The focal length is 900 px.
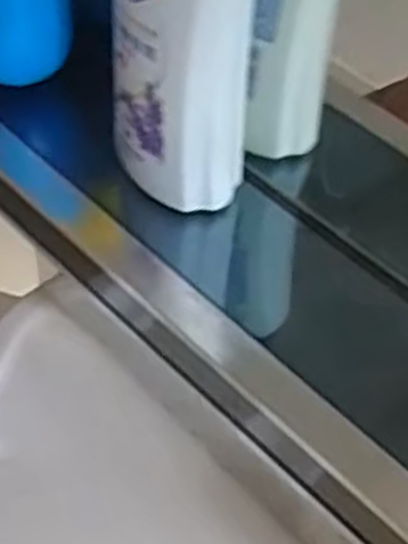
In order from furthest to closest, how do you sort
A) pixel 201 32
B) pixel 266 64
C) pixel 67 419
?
pixel 67 419 > pixel 266 64 > pixel 201 32

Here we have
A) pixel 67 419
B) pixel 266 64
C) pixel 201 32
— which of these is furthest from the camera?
pixel 67 419

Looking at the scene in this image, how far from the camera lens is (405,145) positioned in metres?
0.396

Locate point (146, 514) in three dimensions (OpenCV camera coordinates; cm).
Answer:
(-4.0, 16.8, 61.7)

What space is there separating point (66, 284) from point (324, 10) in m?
0.362

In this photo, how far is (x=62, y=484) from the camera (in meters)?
0.636

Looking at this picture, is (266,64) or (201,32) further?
(266,64)

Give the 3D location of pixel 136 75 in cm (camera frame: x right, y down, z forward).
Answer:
(-2.4, -7.0, 32.2)

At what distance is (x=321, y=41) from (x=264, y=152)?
0.167 feet

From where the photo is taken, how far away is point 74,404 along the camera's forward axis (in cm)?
64.9

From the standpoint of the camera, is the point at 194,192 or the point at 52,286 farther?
the point at 52,286

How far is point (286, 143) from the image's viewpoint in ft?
1.238

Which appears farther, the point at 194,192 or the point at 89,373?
the point at 89,373

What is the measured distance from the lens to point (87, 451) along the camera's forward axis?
64.2cm

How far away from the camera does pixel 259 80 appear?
0.354 meters

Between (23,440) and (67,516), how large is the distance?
0.064 metres

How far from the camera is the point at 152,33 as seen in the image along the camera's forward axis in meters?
0.303

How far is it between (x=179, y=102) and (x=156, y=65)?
16 millimetres

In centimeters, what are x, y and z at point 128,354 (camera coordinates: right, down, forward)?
(-5.5, 6.0, 64.9)

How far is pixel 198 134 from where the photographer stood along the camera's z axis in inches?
13.10

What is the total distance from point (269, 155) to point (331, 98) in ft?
0.152

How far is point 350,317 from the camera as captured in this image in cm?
157.2

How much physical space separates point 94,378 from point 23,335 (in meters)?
0.060
